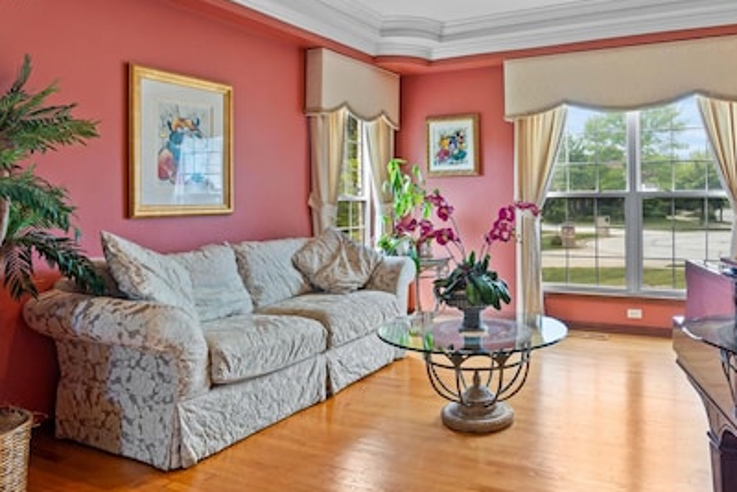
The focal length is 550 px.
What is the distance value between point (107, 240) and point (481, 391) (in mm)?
2176

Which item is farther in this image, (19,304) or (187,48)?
(187,48)

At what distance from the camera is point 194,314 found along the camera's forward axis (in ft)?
10.5

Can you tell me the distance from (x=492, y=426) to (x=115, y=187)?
2663 millimetres

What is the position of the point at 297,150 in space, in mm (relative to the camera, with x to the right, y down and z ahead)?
(-590, -849, 4954)

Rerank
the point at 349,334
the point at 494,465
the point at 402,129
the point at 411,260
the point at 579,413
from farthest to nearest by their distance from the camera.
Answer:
the point at 402,129
the point at 411,260
the point at 349,334
the point at 579,413
the point at 494,465

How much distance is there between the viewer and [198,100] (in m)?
4.08

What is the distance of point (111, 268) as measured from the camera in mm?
3083

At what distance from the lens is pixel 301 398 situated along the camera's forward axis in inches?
136

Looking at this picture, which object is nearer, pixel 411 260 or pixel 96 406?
pixel 96 406

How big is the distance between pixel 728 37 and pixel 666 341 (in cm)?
258

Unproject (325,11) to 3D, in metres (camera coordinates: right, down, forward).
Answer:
(-0.33, -1.90, 4.49)

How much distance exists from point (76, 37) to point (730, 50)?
15.1ft

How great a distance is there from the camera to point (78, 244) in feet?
11.4

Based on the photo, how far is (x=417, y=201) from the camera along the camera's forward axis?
18.0 feet

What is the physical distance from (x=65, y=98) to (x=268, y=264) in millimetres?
1610

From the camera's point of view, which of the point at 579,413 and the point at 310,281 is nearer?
the point at 579,413

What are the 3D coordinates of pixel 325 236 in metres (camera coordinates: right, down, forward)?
(-0.32, -0.08, 4.62)

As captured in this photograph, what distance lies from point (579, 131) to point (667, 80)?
3.01ft

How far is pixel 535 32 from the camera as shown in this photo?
4.68 metres

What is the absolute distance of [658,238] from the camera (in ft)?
15.2

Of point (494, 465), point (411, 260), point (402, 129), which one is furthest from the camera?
point (402, 129)

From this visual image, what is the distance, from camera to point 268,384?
3238 mm
